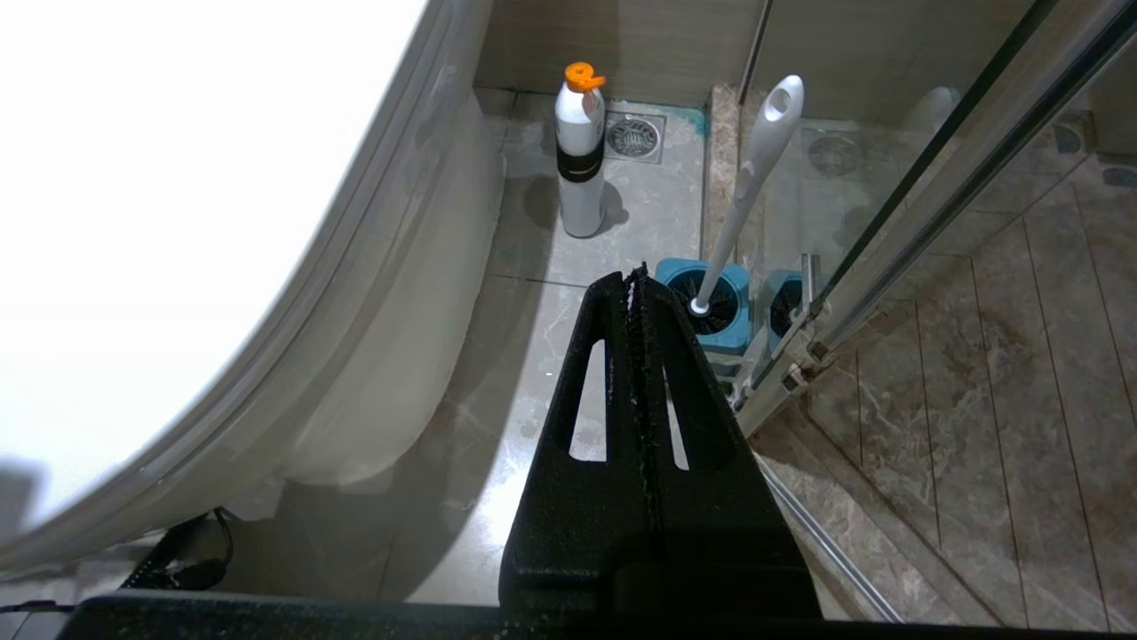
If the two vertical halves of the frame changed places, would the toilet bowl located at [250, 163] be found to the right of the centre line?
Yes.
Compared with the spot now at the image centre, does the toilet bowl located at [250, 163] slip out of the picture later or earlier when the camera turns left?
Later.
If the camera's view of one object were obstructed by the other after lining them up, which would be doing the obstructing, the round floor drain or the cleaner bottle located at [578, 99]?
The cleaner bottle.
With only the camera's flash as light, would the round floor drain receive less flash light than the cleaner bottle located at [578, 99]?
Yes.
